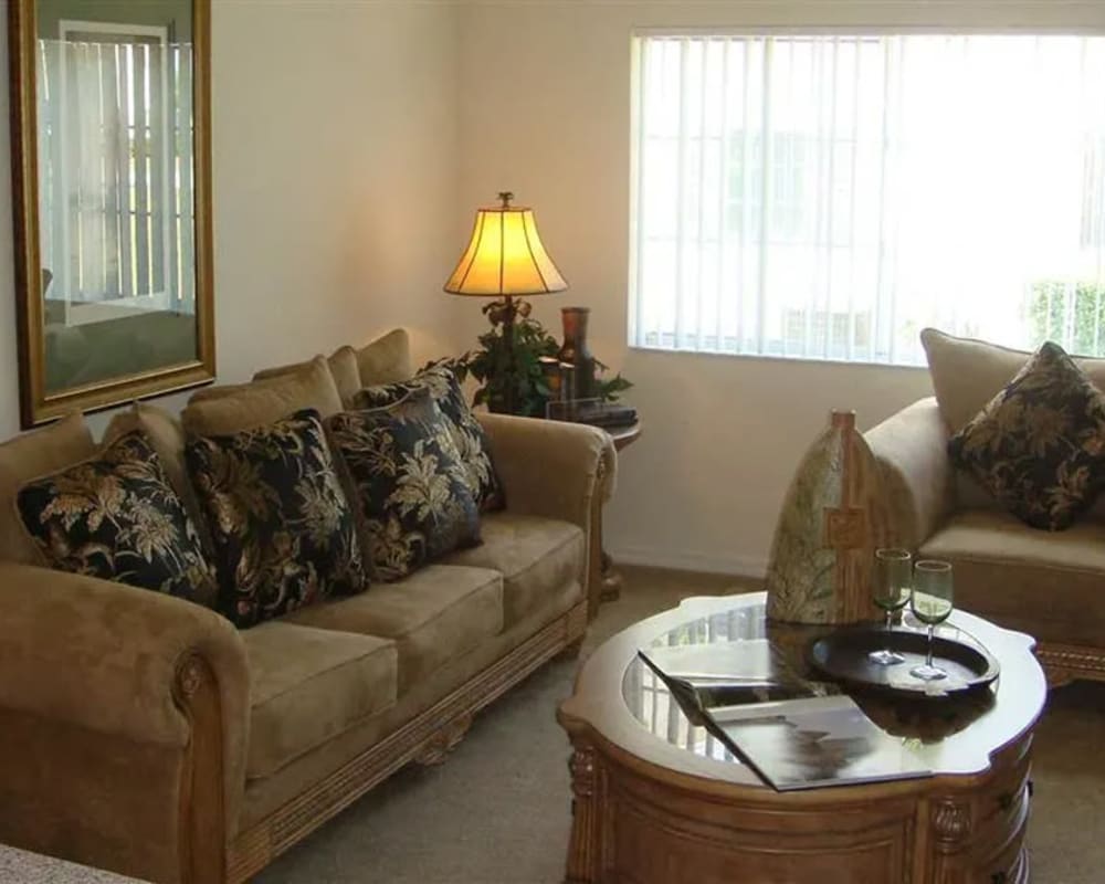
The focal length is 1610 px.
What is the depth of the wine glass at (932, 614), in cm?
330.7
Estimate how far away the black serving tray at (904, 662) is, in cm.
333.0
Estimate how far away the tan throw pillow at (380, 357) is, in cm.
468.4
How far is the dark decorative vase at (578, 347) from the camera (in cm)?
535.5
